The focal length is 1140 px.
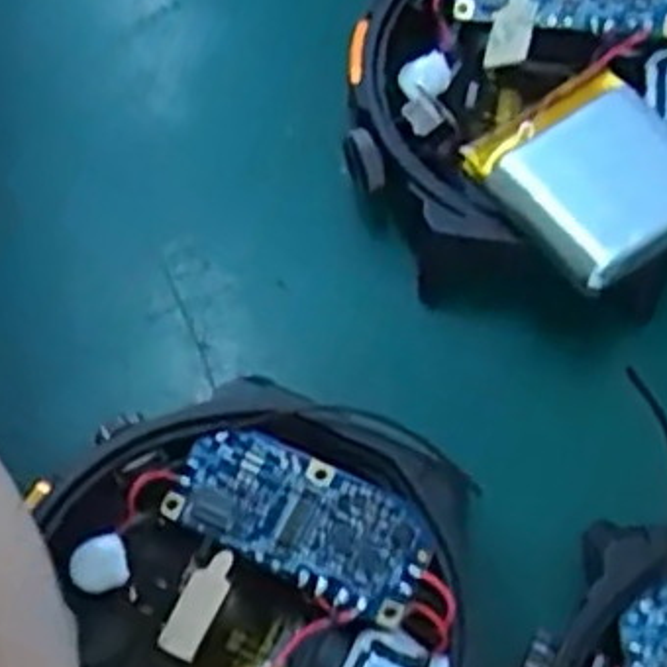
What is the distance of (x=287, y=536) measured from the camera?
0.115 m

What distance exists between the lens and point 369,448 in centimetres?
11.7

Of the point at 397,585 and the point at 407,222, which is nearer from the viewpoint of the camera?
the point at 397,585

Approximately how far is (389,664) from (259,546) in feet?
0.058

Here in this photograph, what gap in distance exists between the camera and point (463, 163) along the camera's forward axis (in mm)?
132

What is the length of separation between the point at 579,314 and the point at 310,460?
0.036 meters

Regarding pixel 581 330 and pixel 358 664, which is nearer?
pixel 358 664

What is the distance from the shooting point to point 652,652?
108 millimetres

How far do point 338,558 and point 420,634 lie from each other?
1.1cm

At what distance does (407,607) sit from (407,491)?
1.2 cm

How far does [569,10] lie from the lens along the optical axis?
144mm

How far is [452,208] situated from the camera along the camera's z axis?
13.1cm

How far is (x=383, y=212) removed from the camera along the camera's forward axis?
0.451ft

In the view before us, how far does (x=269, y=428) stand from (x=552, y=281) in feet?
0.116

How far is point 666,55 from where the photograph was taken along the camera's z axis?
144 mm

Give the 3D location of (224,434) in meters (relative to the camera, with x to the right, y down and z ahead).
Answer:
(-0.011, 0.011, 0.119)

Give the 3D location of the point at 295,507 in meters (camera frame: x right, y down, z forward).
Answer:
(-0.004, 0.018, 0.115)

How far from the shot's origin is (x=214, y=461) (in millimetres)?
119

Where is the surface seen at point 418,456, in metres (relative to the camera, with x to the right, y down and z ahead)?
(0.009, 0.013, 0.117)
